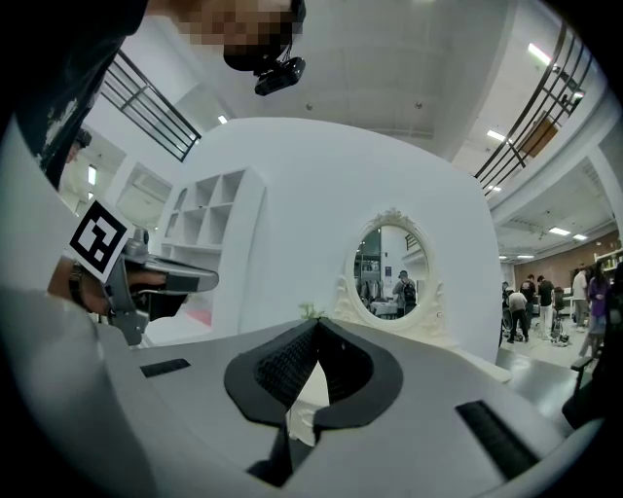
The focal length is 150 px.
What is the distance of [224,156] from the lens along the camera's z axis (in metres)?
1.565

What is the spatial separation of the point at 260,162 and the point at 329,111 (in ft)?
13.661

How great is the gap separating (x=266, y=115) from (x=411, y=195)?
533.8 cm

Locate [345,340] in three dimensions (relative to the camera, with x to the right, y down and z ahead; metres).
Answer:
(0.018, 0.053, 0.074)

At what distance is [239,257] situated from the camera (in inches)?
36.90

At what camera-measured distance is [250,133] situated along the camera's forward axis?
1578 millimetres

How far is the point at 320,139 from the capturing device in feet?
3.965

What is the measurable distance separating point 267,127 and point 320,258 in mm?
1827

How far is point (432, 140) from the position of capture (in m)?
3.318

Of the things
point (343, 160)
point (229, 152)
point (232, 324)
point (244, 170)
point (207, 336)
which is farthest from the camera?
point (229, 152)

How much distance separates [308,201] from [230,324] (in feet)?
3.274

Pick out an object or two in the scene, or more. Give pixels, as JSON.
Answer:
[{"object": "mirror", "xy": [391, 268]}]

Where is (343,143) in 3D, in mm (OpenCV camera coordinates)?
(256, -921, 1130)

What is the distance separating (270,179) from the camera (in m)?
1.199

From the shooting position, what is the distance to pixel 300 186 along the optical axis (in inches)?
43.05

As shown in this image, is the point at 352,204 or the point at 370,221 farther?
the point at 352,204

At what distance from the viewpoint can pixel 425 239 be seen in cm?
73.8

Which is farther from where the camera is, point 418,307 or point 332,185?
point 332,185
